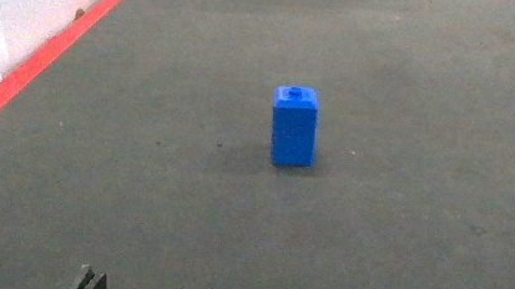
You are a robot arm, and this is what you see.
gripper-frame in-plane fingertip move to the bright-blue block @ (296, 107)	1.7 cm to the right, 14.6 cm down.
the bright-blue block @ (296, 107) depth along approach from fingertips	39.7 cm.
